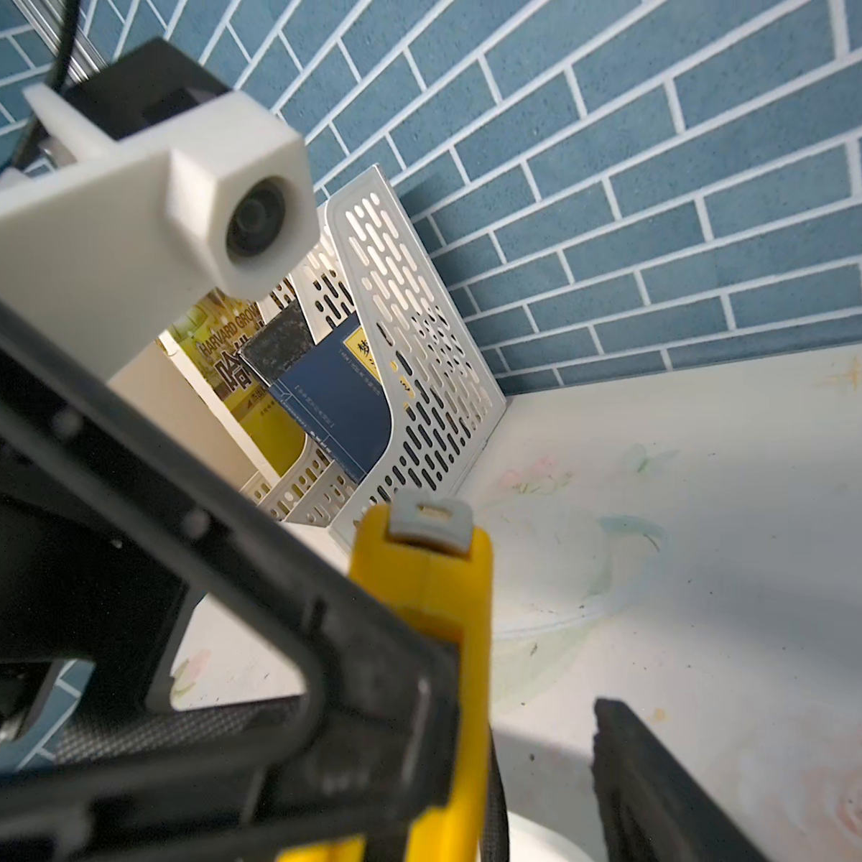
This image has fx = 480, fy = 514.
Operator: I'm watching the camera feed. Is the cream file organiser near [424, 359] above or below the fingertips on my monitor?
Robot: Above
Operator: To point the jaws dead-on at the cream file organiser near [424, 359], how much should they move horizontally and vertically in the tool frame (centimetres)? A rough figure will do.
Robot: 1 left / 5 down
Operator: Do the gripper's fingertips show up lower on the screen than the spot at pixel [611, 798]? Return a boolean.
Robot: False
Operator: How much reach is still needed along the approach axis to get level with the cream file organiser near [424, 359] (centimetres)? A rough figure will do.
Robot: 40
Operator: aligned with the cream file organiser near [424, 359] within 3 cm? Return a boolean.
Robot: False
